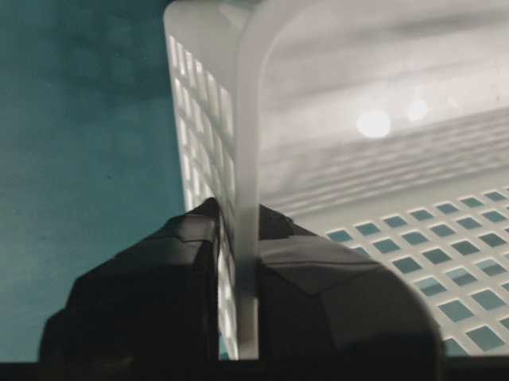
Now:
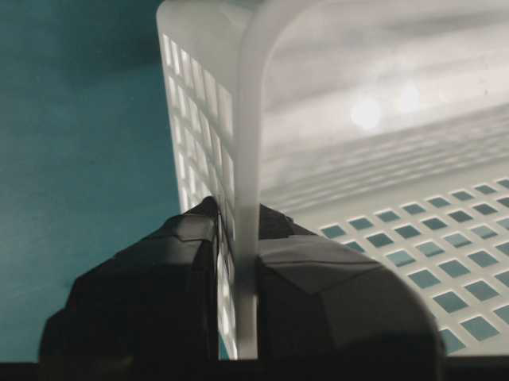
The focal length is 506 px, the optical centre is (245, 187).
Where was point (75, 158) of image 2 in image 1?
[92, 180]
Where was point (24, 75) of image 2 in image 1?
[36, 90]
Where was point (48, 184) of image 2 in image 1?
[62, 208]
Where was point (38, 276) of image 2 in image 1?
[50, 306]
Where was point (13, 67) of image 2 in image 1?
[24, 81]
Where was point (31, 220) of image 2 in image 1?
[42, 246]
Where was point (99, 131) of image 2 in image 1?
[118, 151]
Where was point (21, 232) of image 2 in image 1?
[32, 260]
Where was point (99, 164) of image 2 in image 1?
[118, 187]
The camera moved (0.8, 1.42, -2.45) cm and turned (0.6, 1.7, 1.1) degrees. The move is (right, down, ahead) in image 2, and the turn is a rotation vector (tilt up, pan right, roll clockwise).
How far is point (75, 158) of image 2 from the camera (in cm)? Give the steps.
In image 1: (92, 180)
Lens distortion: small
With the camera's turn undone = (92, 180) rotated by (-0.6, -1.7, -1.1) degrees = (75, 188)
Parallax in y = 188 - 158 = 30 px
Pixels from centre = 188 - 187 = 1 px
Depth = (focal length × move down - pixels from centre × move ahead) / parallax = (506 × 1.42 - 1 × (-2.45)) / 30 = (718.52 - (-2.45)) / 30 = 720.97 / 30 = 24.0 cm
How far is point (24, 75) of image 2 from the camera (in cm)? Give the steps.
In image 1: (36, 90)
Lens distortion: small
With the camera's turn undone = (36, 90) rotated by (-0.6, -1.7, -1.1) degrees = (17, 98)
Parallax in y = 98 - 75 = 23 px
Pixels from centre = 98 - 187 = -89 px
Depth = (focal length × move down - pixels from centre × move ahead) / parallax = (506 × 1.42 - (-89) × (-2.45)) / 23 = (718.52 - 218.05) / 23 = 500.47 / 23 = 21.8 cm
